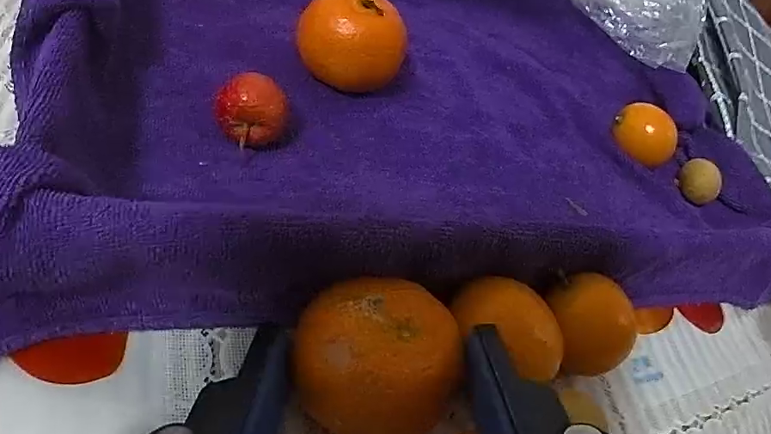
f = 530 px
(1) Moving the purple towel at x=119, y=214 toward the small dark reddish fruit at x=248, y=106: is that a move to the left or to the right in this view?
Solution: right
(2) in this photo, which way does the small dark reddish fruit at x=248, y=106 have to slide to end up at the orange at x=377, y=345: right or left?
Solution: right
(3) Which direction in the image, down or up, should the orange at x=377, y=345 be moved toward the small dark reddish fruit at x=248, y=106?
Solution: up
(4) Is the measured width of the small dark reddish fruit at x=248, y=106 above 0.06 m?
Solution: no
